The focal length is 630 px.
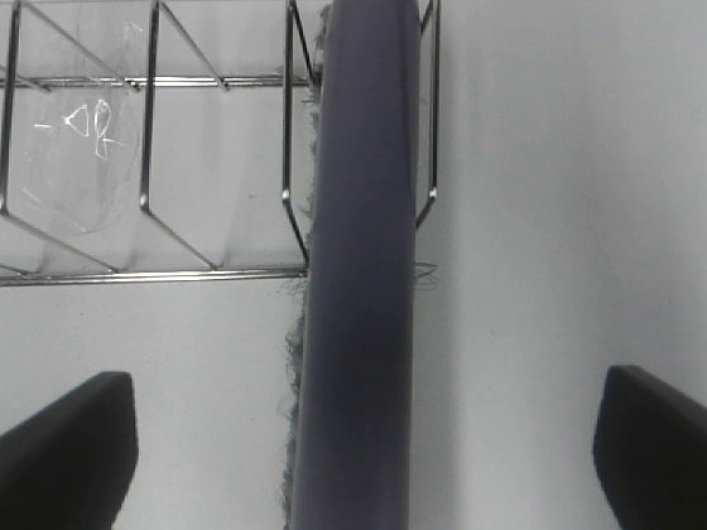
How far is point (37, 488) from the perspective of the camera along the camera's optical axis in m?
0.087

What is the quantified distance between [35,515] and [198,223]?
7.64 inches

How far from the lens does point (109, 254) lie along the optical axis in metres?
0.270

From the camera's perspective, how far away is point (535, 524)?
0.860ft

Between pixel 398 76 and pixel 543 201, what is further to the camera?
pixel 543 201

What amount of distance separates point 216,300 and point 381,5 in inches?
5.46

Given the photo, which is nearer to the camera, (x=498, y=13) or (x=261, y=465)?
(x=261, y=465)

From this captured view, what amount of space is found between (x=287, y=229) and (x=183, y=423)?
9.1 cm

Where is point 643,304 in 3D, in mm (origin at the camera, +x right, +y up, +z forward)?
(125, -17, 273)

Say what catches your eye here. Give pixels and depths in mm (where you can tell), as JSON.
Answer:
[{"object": "brush handle", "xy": [359, 285], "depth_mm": 169}, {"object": "wire rack", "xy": [152, 158]}]

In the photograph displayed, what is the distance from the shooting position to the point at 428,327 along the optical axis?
270 mm

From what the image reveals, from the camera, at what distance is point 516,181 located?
10.95 inches

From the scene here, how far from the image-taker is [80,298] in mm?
268

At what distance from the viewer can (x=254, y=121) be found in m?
0.279

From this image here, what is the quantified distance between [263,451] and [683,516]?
0.634ft

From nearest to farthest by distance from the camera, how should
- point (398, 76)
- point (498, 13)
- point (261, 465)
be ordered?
1. point (398, 76)
2. point (261, 465)
3. point (498, 13)

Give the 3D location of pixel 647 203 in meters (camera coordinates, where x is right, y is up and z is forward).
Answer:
(0.130, 0.027, 0.278)

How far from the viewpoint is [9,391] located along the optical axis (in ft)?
0.862
